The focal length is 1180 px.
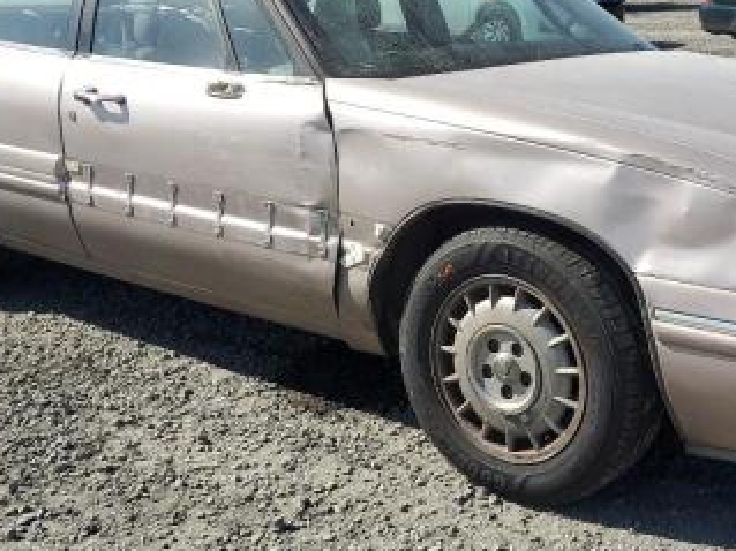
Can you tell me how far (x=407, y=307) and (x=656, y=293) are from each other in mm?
768

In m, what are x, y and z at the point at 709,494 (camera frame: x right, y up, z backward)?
(0.92, -0.59, -3.13)

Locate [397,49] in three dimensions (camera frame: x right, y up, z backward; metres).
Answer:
(0.09, 0.68, -3.51)

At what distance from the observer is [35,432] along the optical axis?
3.74 m

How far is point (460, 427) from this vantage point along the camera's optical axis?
3203mm

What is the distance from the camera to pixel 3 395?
4033 mm

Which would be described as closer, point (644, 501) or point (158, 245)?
point (644, 501)

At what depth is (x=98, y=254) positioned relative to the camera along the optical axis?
4.11 metres

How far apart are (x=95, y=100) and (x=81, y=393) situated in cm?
97

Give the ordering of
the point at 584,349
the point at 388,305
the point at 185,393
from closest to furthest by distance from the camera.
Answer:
the point at 584,349, the point at 388,305, the point at 185,393

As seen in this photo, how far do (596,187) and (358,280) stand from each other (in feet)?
2.64

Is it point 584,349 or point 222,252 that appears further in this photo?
point 222,252

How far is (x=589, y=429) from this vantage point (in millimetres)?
2882

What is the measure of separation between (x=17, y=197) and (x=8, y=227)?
215 millimetres

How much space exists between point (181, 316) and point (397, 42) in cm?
168

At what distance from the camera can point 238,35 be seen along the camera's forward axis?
3.55 meters

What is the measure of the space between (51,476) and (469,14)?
1922mm

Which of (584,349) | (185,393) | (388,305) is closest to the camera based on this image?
(584,349)

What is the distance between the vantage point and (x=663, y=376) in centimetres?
274

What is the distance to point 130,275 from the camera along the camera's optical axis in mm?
4058

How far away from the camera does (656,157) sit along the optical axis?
2716 millimetres

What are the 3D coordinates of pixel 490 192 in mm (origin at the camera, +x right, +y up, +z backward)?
(309, 210, -2948)
